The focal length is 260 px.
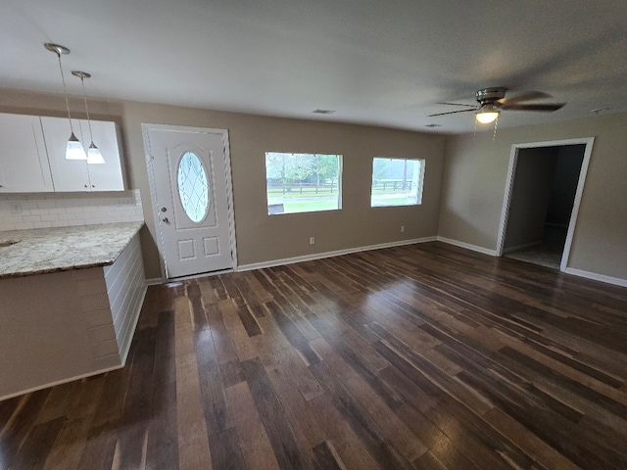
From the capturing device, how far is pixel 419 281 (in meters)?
3.82

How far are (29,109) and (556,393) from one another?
5519 mm

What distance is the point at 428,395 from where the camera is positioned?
6.04 ft

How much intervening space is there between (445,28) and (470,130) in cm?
428

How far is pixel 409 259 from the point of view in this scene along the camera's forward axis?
4809 mm

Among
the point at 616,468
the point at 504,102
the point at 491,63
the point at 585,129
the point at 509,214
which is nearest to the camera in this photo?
the point at 616,468

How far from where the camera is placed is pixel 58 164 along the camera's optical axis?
2.79 metres

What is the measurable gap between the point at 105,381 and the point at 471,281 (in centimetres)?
439

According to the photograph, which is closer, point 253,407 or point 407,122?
point 253,407

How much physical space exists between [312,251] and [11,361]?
370 cm

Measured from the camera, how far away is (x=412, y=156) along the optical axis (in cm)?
546

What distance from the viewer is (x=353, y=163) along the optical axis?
15.8 feet

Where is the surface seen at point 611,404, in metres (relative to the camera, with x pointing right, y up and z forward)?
(2.05, -1.17, 1.76)

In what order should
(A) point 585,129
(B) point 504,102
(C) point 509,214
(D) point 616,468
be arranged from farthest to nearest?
(C) point 509,214 → (A) point 585,129 → (B) point 504,102 → (D) point 616,468

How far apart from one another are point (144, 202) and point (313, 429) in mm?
3338

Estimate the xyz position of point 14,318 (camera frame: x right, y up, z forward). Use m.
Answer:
(-2.04, -0.57, 1.75)

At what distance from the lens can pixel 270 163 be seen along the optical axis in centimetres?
419

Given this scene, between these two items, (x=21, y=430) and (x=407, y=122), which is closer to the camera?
(x=21, y=430)

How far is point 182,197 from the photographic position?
3668mm

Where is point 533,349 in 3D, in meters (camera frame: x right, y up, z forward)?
(2.00, -1.04, 2.33)

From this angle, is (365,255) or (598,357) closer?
(598,357)

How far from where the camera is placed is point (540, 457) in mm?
1420

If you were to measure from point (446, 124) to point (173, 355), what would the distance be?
16.9 ft
